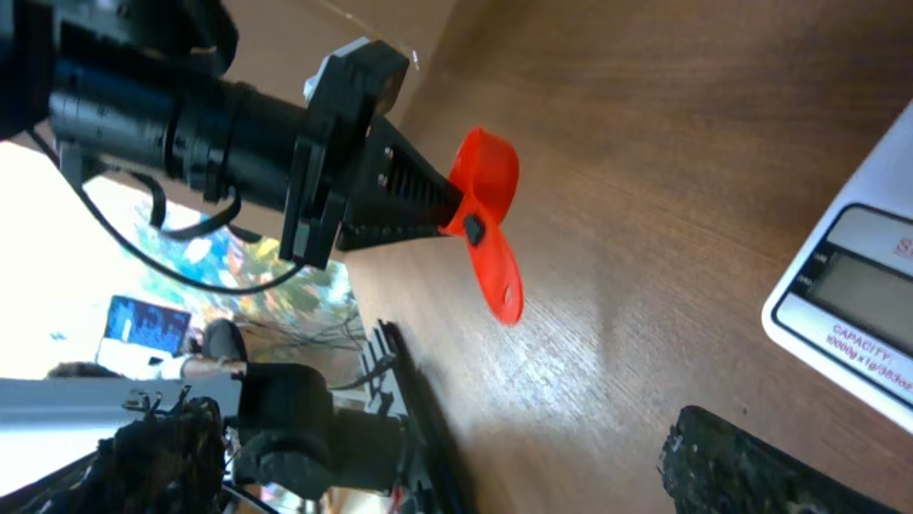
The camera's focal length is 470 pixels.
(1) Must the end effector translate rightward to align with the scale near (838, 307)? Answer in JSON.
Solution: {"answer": true}
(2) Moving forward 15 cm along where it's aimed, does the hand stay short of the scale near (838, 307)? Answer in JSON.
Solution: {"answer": false}
